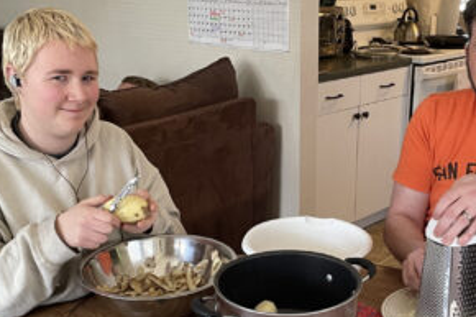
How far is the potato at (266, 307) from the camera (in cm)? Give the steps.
Opposite edges: (255, 308), (278, 310)
Real size ~ 3.4 cm
Apparent size = sqrt((278 - 255)**2 + (310 - 308)**2) = 23 px
Focal length ~ 690 px
Depth = focal length * real size / apparent size = 690 * 3.4 / 23 = 102.0 cm
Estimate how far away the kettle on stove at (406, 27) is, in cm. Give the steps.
Opposite edges: (407, 5), (407, 44)
Real size ~ 25.9 cm
Apparent size = 44 - 5 = 39 px
Depth = focal length * real size / apparent size = 690 * 25.9 / 39 = 458.2 cm
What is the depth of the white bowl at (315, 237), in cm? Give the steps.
Opposite edges: (242, 238), (373, 243)
Real size ~ 25.1 cm
Apparent size = sqrt((373 - 242)**2 + (243 - 238)**2) = 131 px
Depth = focal length * real size / apparent size = 690 * 25.1 / 131 = 132.2 cm
